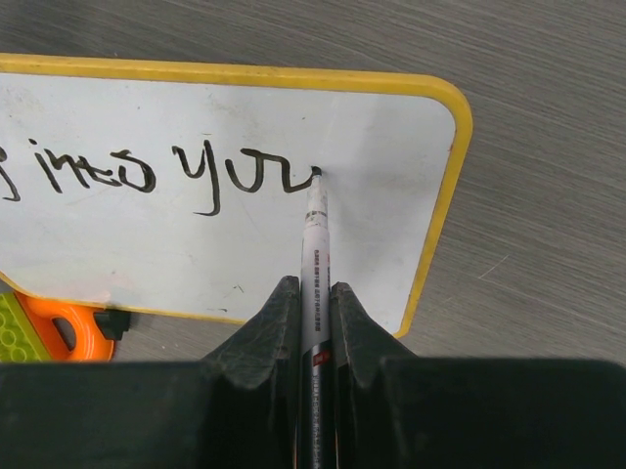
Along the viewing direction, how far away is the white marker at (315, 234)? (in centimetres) 14.7
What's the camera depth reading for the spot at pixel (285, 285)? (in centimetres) 13.7
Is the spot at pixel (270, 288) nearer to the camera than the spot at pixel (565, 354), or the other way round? spot at pixel (270, 288)
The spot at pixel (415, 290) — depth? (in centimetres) 23.8
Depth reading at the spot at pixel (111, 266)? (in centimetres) 27.7
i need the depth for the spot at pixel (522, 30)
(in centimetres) 30.7
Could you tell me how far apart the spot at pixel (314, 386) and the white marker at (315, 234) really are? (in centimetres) 5.7
